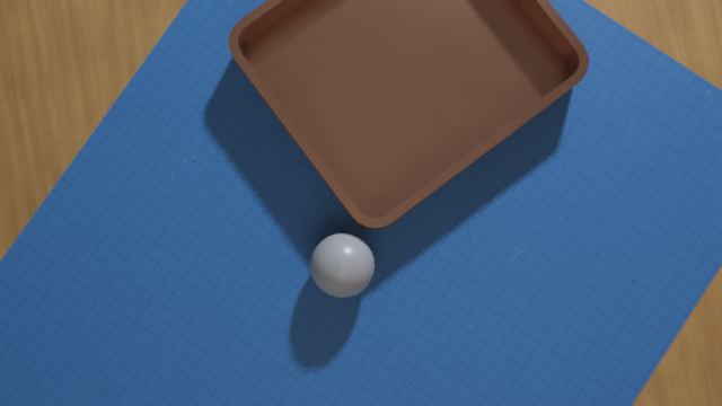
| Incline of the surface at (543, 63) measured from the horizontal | 0 deg |
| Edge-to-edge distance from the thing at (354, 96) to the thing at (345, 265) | 8 mm |
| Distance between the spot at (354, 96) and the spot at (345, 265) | 124 mm |
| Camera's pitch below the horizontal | 85 deg |
